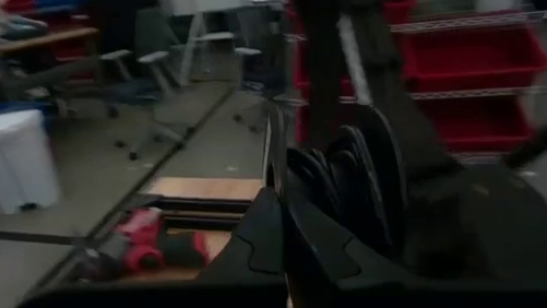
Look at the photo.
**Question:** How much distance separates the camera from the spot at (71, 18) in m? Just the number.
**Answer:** 4.54

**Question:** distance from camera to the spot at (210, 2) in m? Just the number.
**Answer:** 5.01

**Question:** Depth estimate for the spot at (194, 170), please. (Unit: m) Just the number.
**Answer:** 2.63

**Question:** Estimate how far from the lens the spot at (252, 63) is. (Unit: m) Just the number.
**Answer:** 3.12

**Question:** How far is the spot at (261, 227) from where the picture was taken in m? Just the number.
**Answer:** 0.08

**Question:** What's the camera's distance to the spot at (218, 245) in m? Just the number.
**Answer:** 0.59

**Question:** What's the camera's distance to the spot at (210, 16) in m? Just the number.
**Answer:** 5.19

